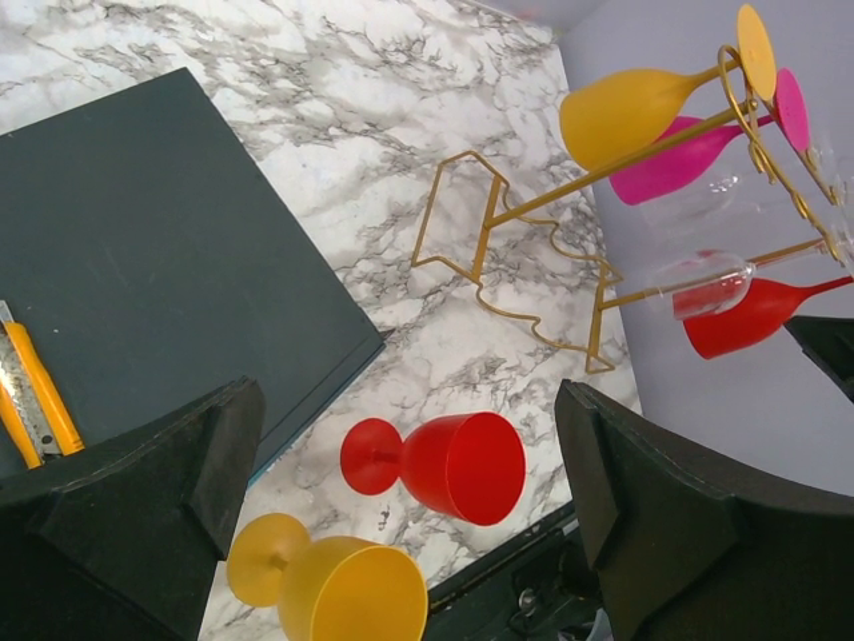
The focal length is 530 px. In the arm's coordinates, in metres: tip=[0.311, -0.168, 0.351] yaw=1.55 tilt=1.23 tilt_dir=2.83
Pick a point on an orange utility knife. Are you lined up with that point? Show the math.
Orange utility knife: pixel (34, 414)
Spot straight below the gripper: (147, 434)
Gap right in the image ≈ -0.076 m
Gap up in the image ≈ 0.007 m
Image right, in the arm's axes = (cos(yaw), sin(yaw)) = (cos(1.55), sin(1.55)) = (0.021, 1.000)
Image up, in the arm's axes = (-sin(yaw), cos(yaw)) = (-1.000, 0.021)
Move = gap right × image right + gap up × image up = -0.076 × (0.021, 1.000) + 0.007 × (-1.000, 0.021) = (-0.009, -0.076) m
New position = tip + move = (0.311, -0.168) + (-0.009, -0.076) = (0.302, -0.244) m
Distance to move = √((-0.009)² + (-0.076)²) = 0.077 m
Lined up (within 0.02 m)? 0.077 ≥ 0.02, so no
